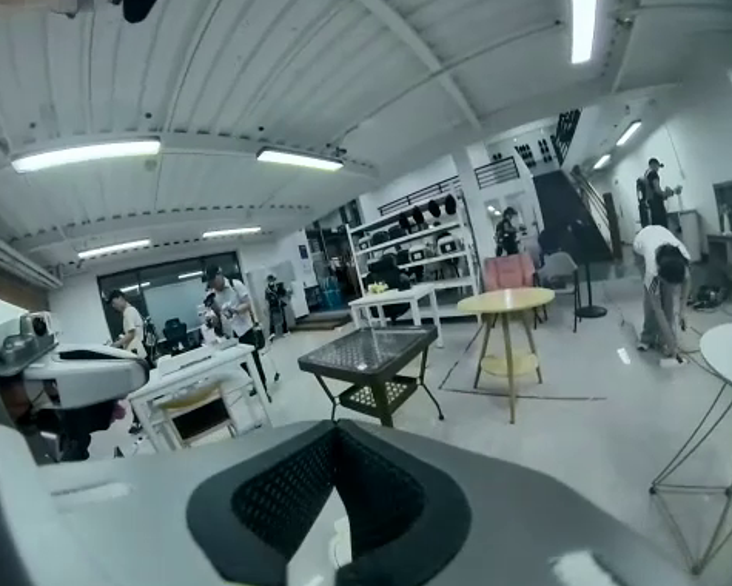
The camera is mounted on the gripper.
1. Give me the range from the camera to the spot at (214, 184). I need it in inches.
110 inches.
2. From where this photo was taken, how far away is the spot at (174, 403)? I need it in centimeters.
90 centimeters.
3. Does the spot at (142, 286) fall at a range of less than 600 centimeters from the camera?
Yes.
